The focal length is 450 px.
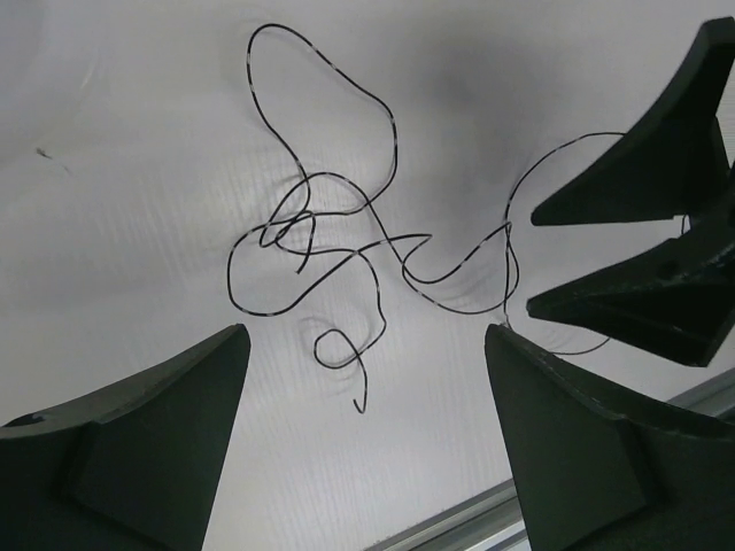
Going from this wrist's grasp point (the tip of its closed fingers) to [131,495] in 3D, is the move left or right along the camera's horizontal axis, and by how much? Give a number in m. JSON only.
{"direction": "left", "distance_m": 0.040}

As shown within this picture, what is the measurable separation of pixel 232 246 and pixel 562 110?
0.24m

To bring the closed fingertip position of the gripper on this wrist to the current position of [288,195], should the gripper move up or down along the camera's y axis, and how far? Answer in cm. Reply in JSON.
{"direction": "up", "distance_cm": 6.4}

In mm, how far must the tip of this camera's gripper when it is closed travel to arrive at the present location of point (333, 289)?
114

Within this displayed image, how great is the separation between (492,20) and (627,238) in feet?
0.63

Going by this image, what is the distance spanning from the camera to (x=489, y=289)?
304mm

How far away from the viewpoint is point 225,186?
0.23 m

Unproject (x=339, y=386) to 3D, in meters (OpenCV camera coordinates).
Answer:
(-0.019, 0.062, 0.271)

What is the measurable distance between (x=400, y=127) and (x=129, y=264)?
163 millimetres

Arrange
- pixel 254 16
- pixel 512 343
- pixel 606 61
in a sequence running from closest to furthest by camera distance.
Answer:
pixel 512 343, pixel 254 16, pixel 606 61

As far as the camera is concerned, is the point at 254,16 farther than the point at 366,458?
No

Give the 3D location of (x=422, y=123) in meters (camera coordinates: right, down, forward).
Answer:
(0.031, -0.094, 0.266)

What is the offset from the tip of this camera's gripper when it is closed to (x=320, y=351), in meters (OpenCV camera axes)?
(-0.027, 0.023, 0.114)

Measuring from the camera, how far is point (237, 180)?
23.2 cm

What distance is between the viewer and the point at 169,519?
9.1 centimetres

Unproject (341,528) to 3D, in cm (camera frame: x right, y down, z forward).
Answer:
(-1.8, 15.8, 28.8)

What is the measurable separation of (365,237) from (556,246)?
0.15 m

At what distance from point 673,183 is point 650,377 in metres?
0.23

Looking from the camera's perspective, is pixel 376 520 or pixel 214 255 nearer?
pixel 214 255

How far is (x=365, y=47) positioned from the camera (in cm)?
24.7

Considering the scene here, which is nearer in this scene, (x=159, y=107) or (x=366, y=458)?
(x=159, y=107)

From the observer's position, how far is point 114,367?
0.729 feet

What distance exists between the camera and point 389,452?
0.29 metres

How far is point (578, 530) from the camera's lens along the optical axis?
3.27 inches

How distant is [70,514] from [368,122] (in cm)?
23.1

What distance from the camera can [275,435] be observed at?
260mm

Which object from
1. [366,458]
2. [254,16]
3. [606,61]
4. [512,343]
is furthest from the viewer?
[606,61]
